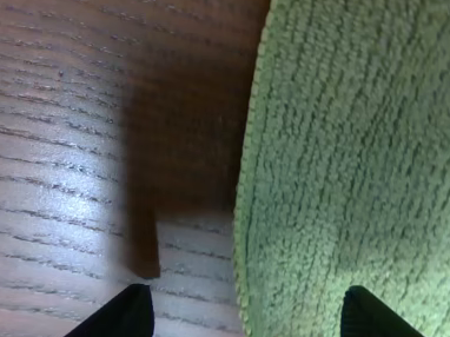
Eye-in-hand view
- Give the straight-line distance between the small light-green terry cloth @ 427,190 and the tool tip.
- 5.9 cm
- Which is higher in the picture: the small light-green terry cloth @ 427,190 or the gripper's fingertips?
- the small light-green terry cloth @ 427,190
